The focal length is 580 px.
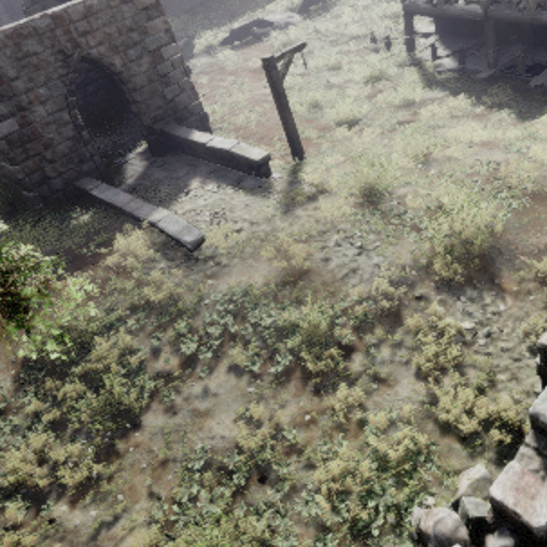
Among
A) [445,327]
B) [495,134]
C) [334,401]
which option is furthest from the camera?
[495,134]

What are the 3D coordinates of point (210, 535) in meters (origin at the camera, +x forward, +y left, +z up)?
(8.82, 0.76, -3.42)

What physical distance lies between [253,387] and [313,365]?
1132mm

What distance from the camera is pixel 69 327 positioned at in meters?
12.5

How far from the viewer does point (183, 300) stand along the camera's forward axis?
499 inches

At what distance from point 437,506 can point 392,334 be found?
3.33 meters

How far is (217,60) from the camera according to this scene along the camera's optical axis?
26290 mm

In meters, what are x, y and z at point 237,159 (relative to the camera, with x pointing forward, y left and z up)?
(16.49, 0.99, 3.29)

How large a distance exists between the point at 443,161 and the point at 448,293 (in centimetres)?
476

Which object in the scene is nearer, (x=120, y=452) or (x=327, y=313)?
(x=120, y=452)

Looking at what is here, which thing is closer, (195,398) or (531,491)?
(531,491)

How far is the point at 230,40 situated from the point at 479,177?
58.7ft

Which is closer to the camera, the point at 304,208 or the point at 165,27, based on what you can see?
the point at 304,208

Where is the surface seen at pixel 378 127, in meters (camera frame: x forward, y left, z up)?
(18.34, -3.47, 4.84)

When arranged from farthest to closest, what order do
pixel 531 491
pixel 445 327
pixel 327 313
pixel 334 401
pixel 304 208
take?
1. pixel 304 208
2. pixel 327 313
3. pixel 445 327
4. pixel 334 401
5. pixel 531 491

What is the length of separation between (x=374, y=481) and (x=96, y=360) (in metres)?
5.95

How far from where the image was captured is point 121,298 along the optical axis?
1319 centimetres

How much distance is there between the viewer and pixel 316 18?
1092 inches

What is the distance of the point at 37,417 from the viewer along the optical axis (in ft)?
38.5

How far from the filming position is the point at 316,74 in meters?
23.6

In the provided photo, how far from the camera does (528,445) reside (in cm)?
807

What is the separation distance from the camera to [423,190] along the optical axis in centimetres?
1358

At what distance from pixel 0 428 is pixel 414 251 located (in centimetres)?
840
